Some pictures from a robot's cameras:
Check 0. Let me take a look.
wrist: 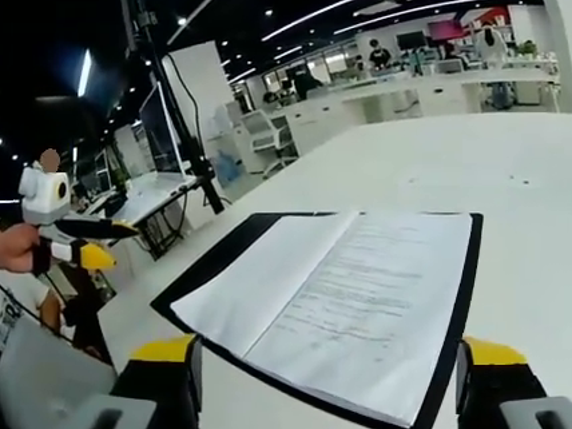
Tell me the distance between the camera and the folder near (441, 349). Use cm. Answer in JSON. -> {"result_cm": 19.8}
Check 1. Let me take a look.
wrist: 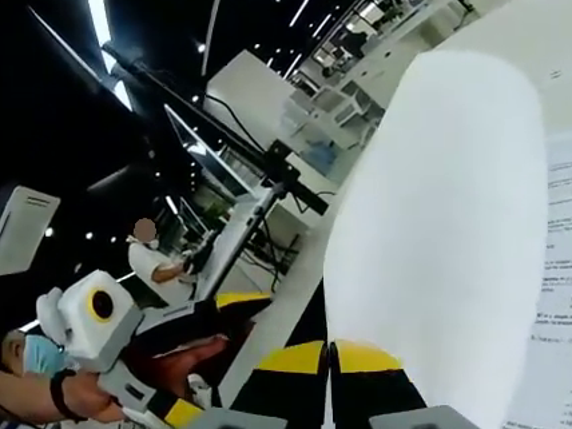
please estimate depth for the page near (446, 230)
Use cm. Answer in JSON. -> {"result_cm": 23.9}
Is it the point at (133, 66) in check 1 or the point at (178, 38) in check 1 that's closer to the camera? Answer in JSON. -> {"result": "point at (133, 66) in check 1"}
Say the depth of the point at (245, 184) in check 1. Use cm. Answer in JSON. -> {"result_cm": 48.1}
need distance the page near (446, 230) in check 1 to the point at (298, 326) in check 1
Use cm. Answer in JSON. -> {"result_cm": 24.3}
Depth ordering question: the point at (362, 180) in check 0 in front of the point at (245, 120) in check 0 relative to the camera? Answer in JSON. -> {"result": true}
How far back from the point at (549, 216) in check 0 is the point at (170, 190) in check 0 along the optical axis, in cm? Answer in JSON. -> {"result_cm": 35.8}
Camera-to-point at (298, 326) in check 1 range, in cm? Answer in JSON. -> {"result_cm": 37.8}
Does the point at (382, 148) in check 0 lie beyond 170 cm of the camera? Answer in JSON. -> {"result": false}
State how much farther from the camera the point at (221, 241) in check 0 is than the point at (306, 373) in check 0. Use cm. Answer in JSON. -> {"result_cm": 36.5}
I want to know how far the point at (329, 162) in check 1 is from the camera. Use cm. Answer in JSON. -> {"result_cm": 404.2}
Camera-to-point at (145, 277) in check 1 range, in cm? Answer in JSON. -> {"result_cm": 218.0}
